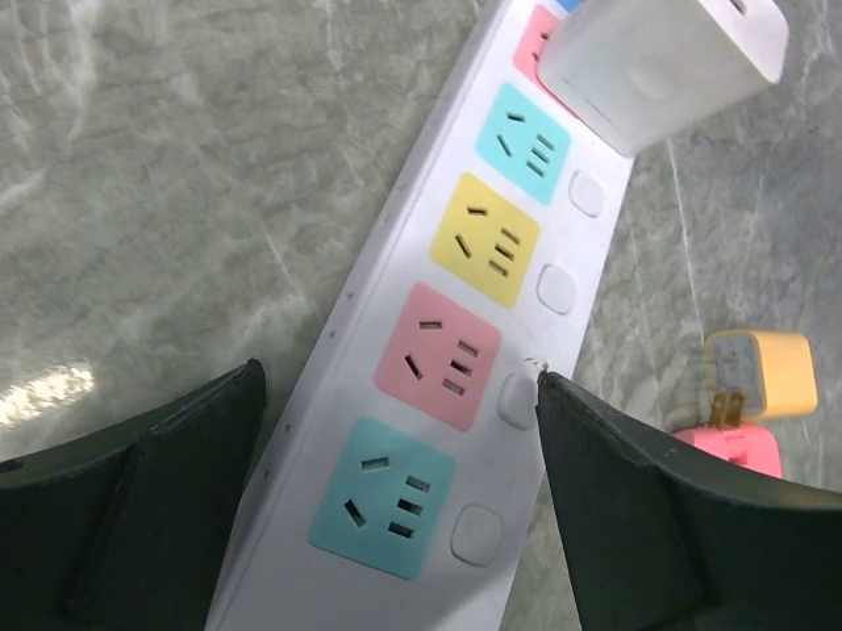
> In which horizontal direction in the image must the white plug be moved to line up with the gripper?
left
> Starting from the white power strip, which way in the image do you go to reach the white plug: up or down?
up
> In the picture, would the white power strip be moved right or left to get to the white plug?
right
